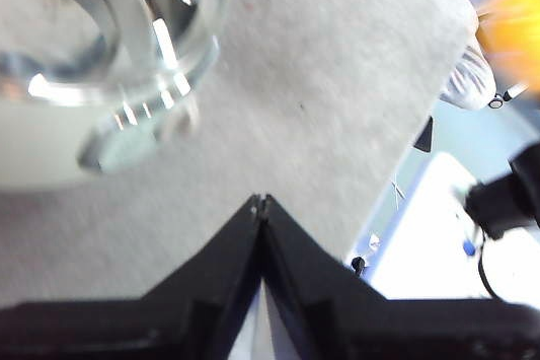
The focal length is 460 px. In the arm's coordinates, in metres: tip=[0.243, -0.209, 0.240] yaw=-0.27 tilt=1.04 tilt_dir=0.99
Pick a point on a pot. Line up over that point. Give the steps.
Pot: pixel (19, 148)
Going straight down, the gripper lands at: (103, 338)
Gap right in the picture ≈ -0.076 m
Gap up in the picture ≈ 0.075 m
Picture right, in the arm's axes = (cos(yaw), sin(yaw)) = (cos(-0.27), sin(-0.27)) = (0.964, -0.267)
Picture up, in the arm's axes = (-sin(yaw), cos(yaw)) = (0.267, 0.964)
Move = gap right × picture right + gap up × picture up = -0.076 × (0.964, -0.267) + 0.075 × (0.267, 0.964) = (-0.053, 0.093) m
Goal = tip + move = (0.243, -0.209) + (-0.053, 0.093) = (0.190, -0.116) m
Length of the move = √((-0.053)² + 0.093²) = 0.107 m
Lined up before moving (within 0.02 m)? 0.107 ≥ 0.02, so no
